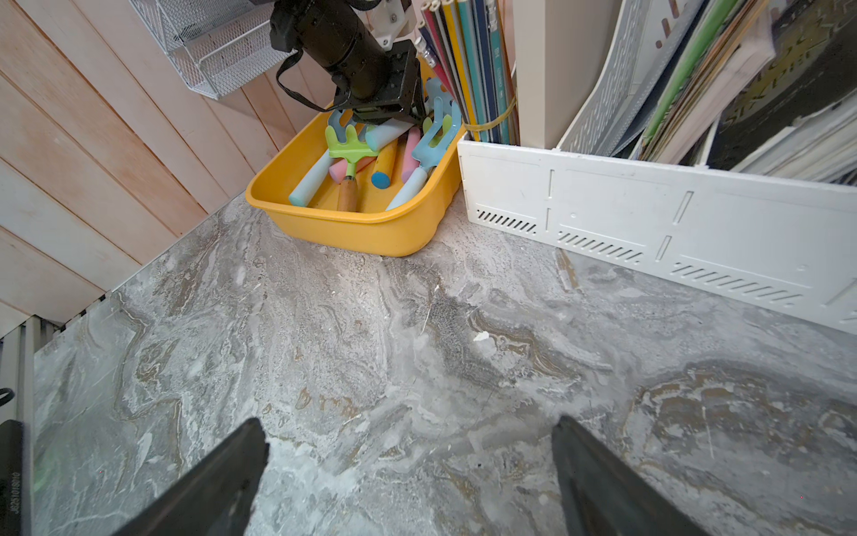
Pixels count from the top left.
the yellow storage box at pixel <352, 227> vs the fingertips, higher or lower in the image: higher
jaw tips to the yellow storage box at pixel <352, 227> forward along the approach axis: 22 centimetres
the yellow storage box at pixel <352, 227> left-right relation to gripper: left
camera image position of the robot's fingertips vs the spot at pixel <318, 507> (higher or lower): higher
